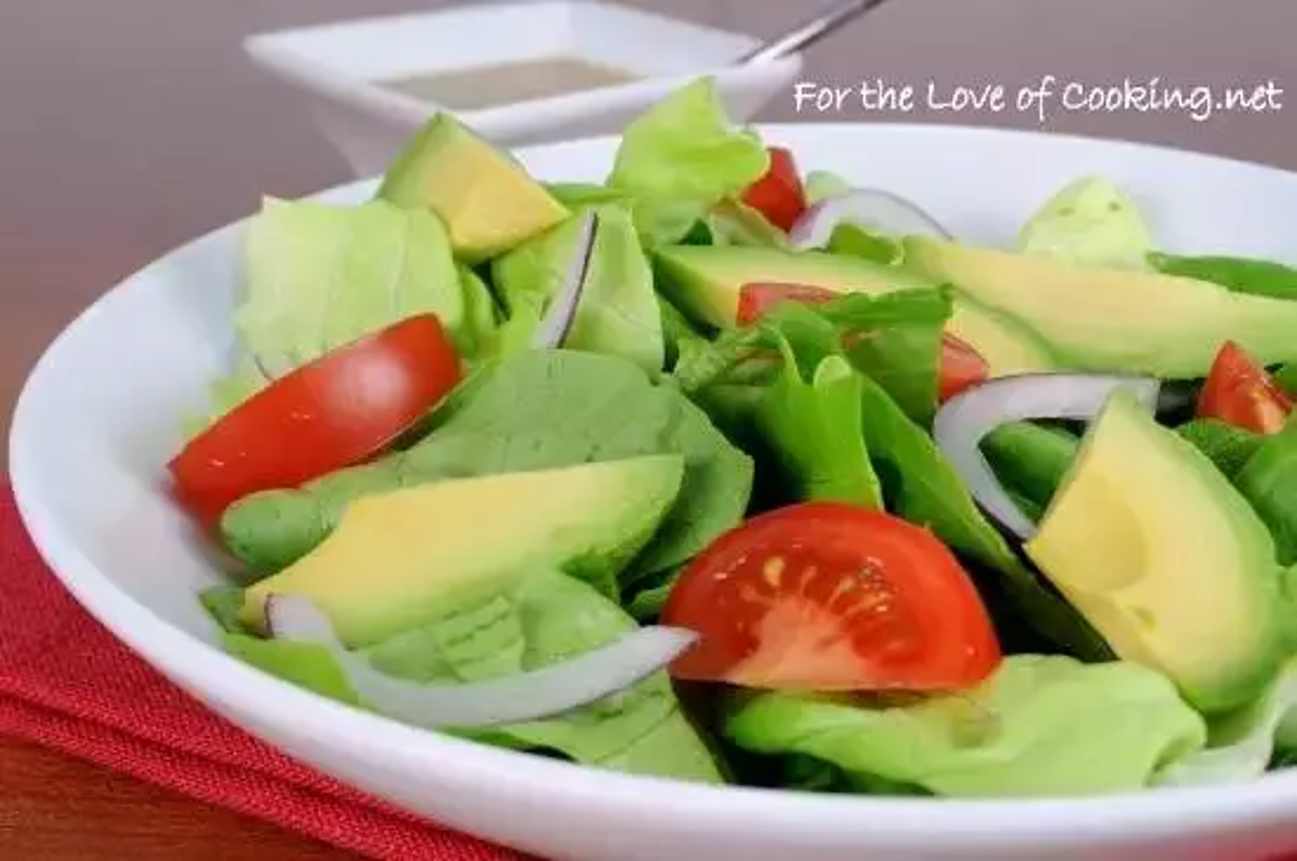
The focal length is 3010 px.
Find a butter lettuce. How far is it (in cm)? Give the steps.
Location: (519, 442)
Opposite edges: (227, 513), (718, 432)
Span in pixels = √((718 - 227)² + (513 - 432)²) = 498 px
Real span ≈ 8.5 cm
Depth = focal length × real span / span in pixels = 3010 × 8.5 / 498 = 51.4 cm
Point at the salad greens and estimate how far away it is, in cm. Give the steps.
Location: (989, 732)
Opposite edges: (725, 732), (1206, 732)
Span in pixels = 1206 - 725 = 481 px
Real span ≈ 7.1 cm
Depth = focal length × real span / span in pixels = 3010 × 7.1 / 481 = 44.4 cm
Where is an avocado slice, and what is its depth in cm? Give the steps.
Location: (472, 541)
Opposite edges: (241, 612), (680, 484)
Span in pixels = √((680 - 241)² + (612 - 484)²) = 457 px
Real span ≈ 7.4 cm
Depth = focal length × real span / span in pixels = 3010 × 7.4 / 457 = 48.7 cm
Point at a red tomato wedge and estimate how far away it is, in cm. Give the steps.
Location: (831, 607)
Opposite edges: (670, 595), (989, 616)
Span in pixels = √((989 - 670)² + (616 - 595)²) = 320 px
Real span ≈ 4.9 cm
Depth = focal length × real span / span in pixels = 3010 × 4.9 / 320 = 46.1 cm
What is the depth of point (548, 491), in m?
0.493
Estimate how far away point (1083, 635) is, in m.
0.481
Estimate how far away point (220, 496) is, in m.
0.527
